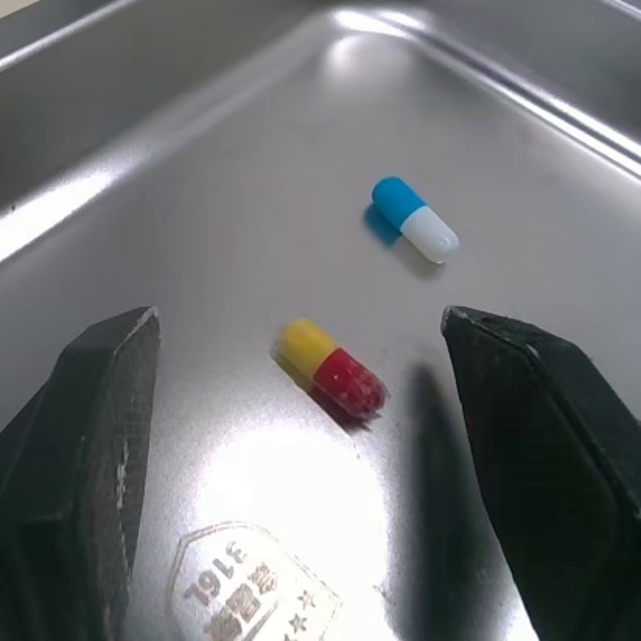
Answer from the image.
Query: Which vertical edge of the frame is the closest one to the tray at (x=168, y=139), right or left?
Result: left
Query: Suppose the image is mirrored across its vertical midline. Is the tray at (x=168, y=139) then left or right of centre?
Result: right
